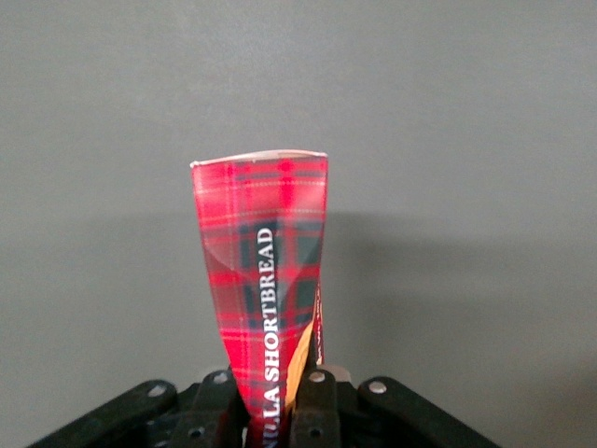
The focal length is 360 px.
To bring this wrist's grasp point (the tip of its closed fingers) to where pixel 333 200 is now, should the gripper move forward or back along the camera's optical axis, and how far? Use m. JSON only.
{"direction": "forward", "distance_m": 0.194}

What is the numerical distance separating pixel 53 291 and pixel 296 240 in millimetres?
393

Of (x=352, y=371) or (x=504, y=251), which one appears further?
(x=352, y=371)

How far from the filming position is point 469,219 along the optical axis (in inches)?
14.16

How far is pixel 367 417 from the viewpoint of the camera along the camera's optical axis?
0.104 m

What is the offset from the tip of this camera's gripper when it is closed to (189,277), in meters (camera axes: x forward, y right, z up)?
(0.214, -0.104, 0.002)

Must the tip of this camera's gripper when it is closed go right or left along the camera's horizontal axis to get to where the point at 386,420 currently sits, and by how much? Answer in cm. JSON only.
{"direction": "right", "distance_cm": 3.5}

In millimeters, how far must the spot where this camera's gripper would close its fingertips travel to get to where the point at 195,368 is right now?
278

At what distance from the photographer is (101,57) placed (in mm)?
332

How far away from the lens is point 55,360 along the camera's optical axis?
40.0cm

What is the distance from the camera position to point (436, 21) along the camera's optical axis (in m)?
0.322

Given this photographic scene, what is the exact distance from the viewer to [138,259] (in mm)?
373

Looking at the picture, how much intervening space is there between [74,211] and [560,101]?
0.482m

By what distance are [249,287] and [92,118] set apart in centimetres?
33.2

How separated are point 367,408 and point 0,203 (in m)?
0.420

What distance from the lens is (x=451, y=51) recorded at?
1.073 feet

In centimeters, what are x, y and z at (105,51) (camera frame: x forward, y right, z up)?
(33.1, -18.0, 16.3)

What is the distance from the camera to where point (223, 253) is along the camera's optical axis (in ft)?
0.312

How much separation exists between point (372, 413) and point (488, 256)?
12.44 inches

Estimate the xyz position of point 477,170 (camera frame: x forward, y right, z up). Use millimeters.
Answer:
(349, 171, 57)

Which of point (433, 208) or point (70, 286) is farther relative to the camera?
point (70, 286)

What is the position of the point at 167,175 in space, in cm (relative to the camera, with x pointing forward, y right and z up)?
(35.4, -13.1, 5.3)

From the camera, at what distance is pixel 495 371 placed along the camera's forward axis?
15.54 inches

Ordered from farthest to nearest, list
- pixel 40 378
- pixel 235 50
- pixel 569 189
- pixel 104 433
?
pixel 40 378, pixel 569 189, pixel 235 50, pixel 104 433

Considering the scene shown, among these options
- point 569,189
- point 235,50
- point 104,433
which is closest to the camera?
point 104,433

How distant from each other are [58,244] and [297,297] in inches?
14.53

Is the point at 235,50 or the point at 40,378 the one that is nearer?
the point at 235,50
